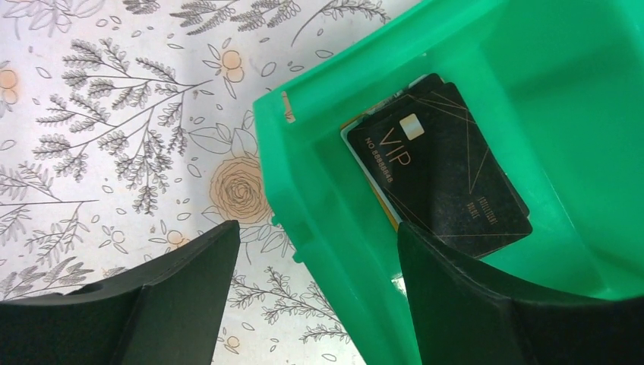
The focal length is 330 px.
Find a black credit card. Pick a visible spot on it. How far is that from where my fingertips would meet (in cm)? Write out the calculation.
Where the fingertips would meet: at (318, 227), depth: about 14.9 cm
Black credit card: at (421, 148), depth: about 16.2 cm
Ahead = object depth - fingertip depth = 16.2 - 14.9 = 1.3 cm
Right of the fingertips: about 5.1 cm
Down from the fingertips: about -3.7 cm
Straight-line distance = sqrt(ahead^2 + right^2 + down^2) = sqrt(1.3^2 + 5.1^2 + (-3.7)^2) = 6.4 cm
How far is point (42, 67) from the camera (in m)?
0.189
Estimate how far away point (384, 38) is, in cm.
13.5
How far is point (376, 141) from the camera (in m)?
0.164
